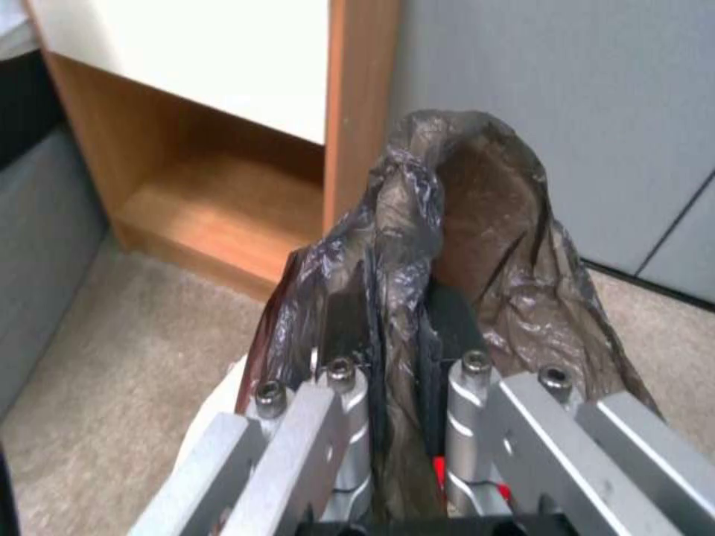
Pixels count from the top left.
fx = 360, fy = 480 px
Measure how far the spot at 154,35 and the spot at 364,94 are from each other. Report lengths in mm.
~238 millimeters
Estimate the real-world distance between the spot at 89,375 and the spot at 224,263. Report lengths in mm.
~227 millimeters
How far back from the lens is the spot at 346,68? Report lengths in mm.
~358 millimeters
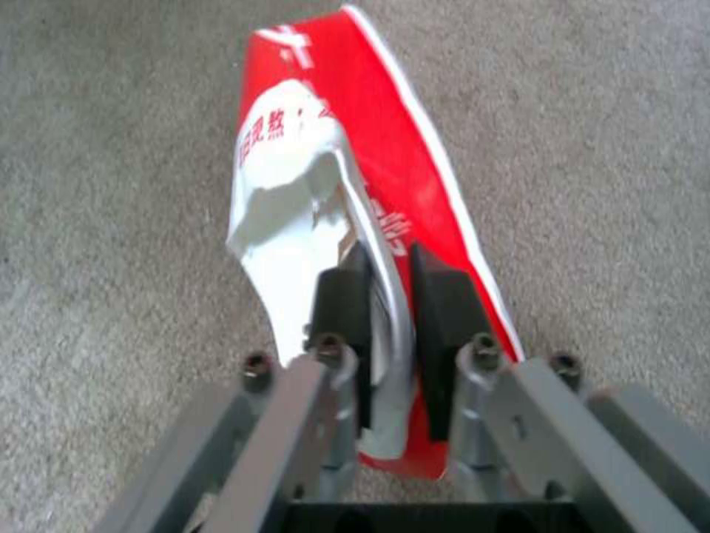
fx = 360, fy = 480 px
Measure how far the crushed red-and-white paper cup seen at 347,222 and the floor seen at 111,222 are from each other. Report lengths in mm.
~119 millimeters
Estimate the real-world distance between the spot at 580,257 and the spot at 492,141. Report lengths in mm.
~61 millimeters
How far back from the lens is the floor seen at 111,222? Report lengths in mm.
~168 millimeters
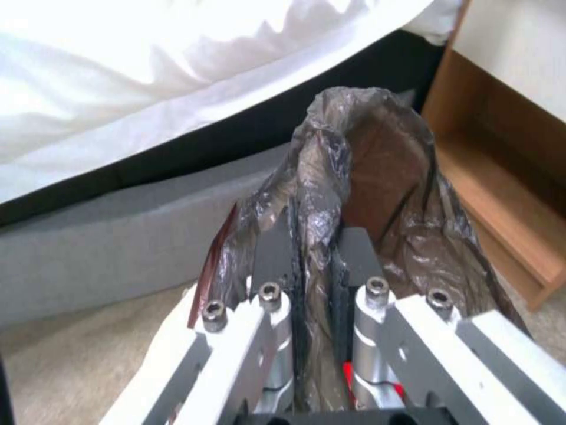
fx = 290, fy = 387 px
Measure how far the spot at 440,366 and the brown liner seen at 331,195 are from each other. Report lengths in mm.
~64 millimeters
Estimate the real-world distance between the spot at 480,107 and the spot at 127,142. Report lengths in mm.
~1020 millimeters
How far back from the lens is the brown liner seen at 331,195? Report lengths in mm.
~120 millimeters
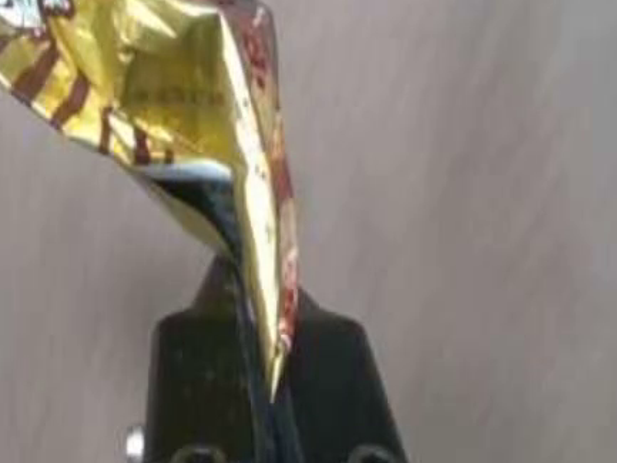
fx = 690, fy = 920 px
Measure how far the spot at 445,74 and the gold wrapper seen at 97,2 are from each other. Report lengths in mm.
~246 millimeters
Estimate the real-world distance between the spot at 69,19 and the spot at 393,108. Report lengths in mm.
~219 millimeters
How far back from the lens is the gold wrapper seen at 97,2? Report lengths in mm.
~124 millimeters
